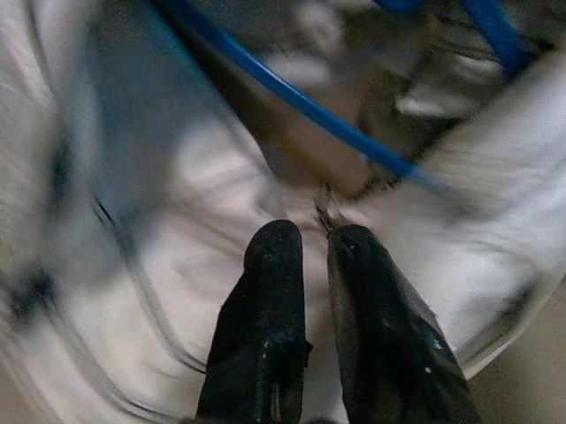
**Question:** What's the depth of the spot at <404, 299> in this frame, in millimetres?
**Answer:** Close to 67 millimetres.

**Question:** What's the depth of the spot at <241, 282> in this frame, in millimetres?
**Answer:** Close to 71 millimetres.

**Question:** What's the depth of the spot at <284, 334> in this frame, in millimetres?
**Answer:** Close to 61 millimetres.

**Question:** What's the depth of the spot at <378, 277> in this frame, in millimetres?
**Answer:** Close to 71 millimetres.

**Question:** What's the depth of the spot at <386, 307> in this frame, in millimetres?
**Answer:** Close to 64 millimetres.

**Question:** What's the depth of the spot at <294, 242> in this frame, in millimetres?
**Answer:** Close to 85 millimetres.

